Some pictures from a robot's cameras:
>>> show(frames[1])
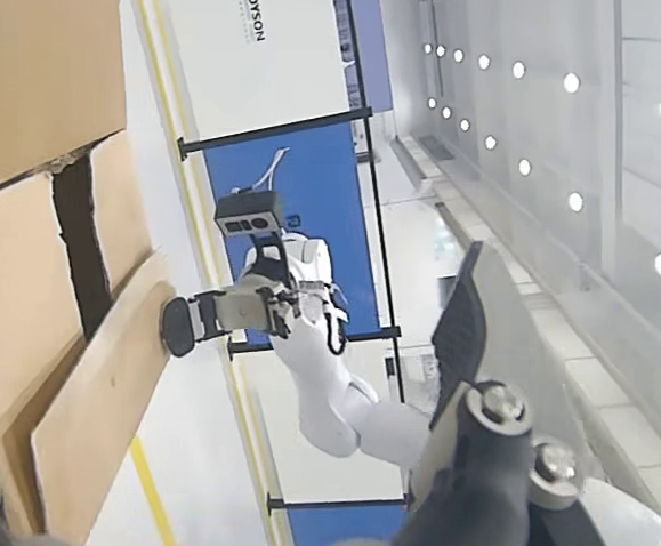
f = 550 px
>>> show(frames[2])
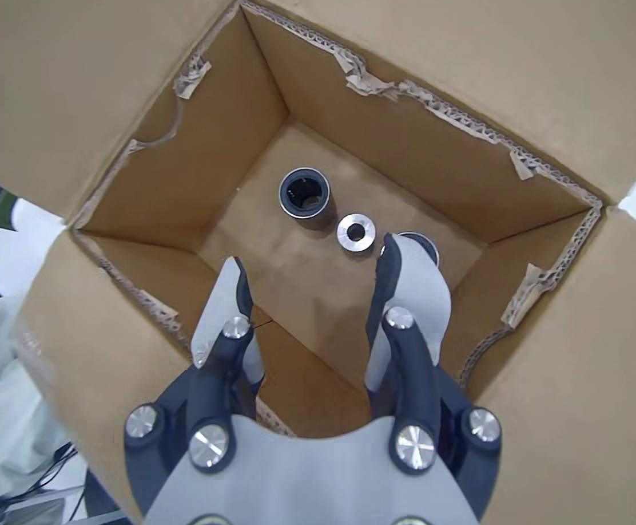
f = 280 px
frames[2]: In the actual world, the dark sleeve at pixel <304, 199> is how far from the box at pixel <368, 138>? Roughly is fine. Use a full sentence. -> The distance from the dark sleeve at pixel <304, 199> to the box at pixel <368, 138> is 0.1 meters.
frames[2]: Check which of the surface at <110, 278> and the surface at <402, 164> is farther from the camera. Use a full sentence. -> Of the two, the surface at <110, 278> and the surface at <402, 164>, the farther is the surface at <402, 164>.
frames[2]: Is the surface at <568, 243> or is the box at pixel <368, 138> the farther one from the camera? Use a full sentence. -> Measured from the camera, the farther of the surface at <568, 243> and the box at pixel <368, 138> is the box at pixel <368, 138>.
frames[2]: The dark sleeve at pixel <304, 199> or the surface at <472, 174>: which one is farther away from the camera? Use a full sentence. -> Of the dark sleeve at pixel <304, 199> and the surface at <472, 174>, the camera is farther from the dark sleeve at pixel <304, 199>.
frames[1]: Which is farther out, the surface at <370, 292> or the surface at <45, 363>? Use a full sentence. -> Out of the surface at <370, 292> and the surface at <45, 363>, the one further from the camera is the surface at <370, 292>.
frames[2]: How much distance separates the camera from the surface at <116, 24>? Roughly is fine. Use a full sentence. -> Relative to the camera, the surface at <116, 24> sits at a depth of 0.2 meters.
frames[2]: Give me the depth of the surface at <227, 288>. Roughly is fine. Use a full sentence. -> From where the picture was taken, the surface at <227, 288> is about 0.1 meters away.
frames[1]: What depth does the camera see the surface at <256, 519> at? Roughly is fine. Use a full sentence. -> Looking through the camera, the surface at <256, 519> is about 4.0 meters away.
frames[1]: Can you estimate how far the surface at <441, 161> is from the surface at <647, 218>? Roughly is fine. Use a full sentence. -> From the surface at <647, 218> to the surface at <441, 161> it is 2.8 meters.
